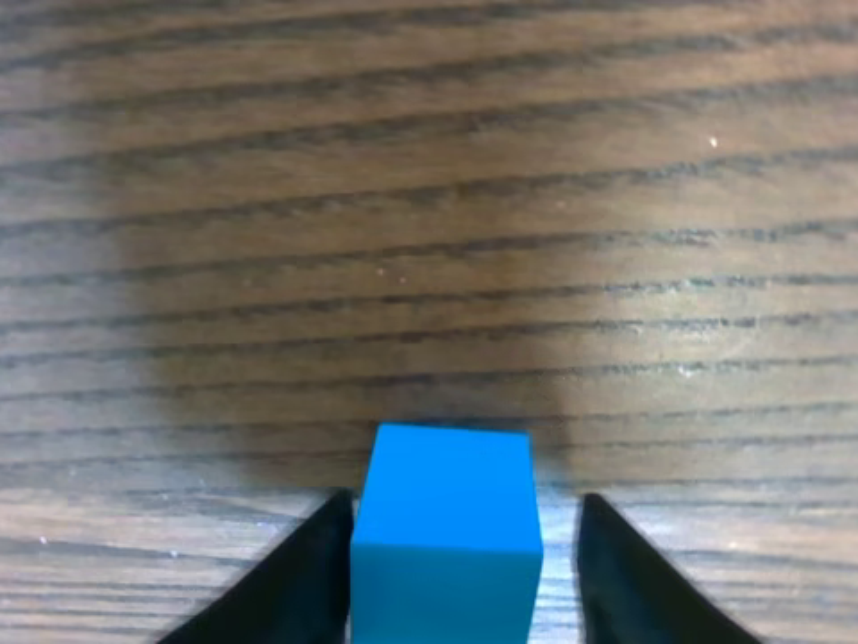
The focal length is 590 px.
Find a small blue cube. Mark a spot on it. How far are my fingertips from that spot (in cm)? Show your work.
Where the fingertips would meet: pixel (467, 508), depth ≈ 9.9 cm
Small blue cube: pixel (445, 551), depth ≈ 7.6 cm
Ahead = object depth - fingertip depth = 7.6 - 9.9 = -2.3 cm
Right of the fingertips ≈ -0.3 cm
Down from the fingertips ≈ -0.1 cm
Total distance = √(ahead² + right² + down²) = √((-2.3)² + (-0.3)² + (-0.1)²) = 2.3 cm
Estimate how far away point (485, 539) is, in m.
0.08
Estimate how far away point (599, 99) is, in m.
0.08
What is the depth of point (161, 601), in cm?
12.0
